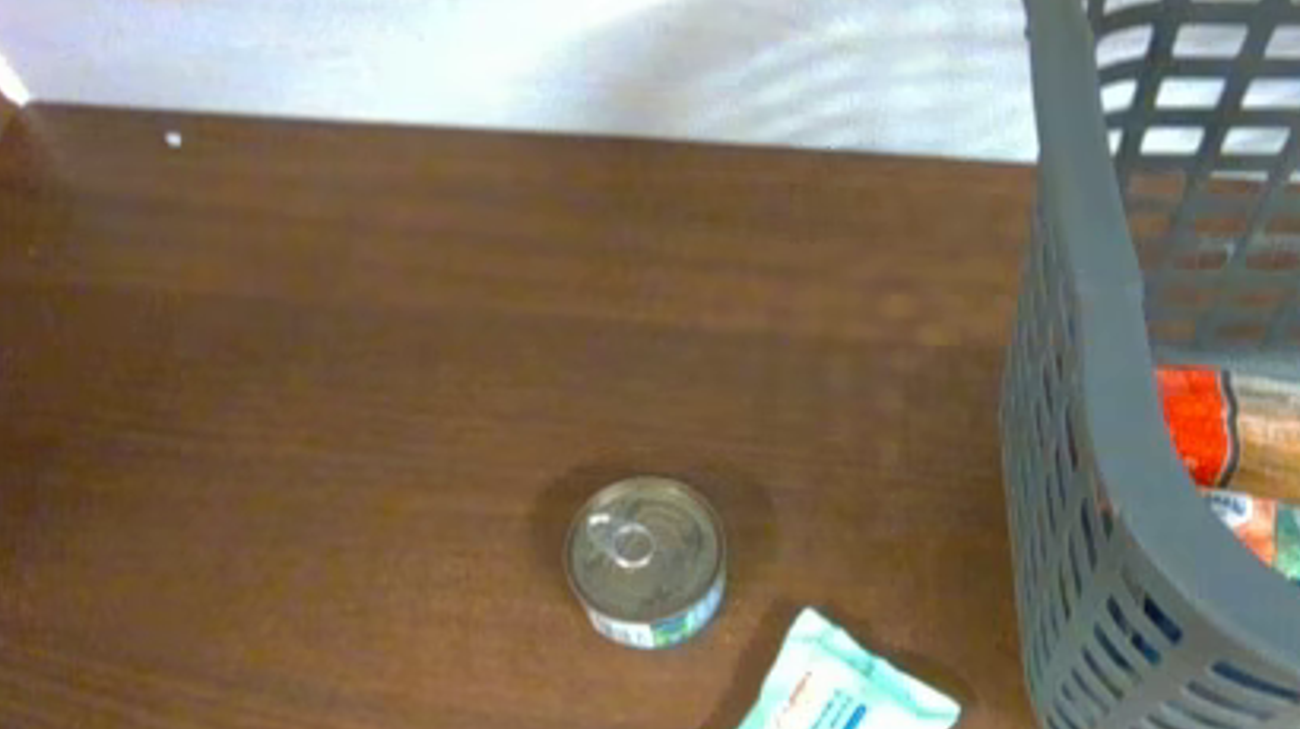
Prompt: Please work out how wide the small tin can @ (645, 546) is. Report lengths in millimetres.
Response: 74 mm.

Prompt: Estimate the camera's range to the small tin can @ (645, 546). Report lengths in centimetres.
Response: 48.4 cm.

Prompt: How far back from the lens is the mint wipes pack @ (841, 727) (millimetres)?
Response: 449 mm.

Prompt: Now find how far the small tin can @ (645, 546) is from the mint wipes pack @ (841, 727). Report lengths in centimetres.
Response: 12.4 cm.

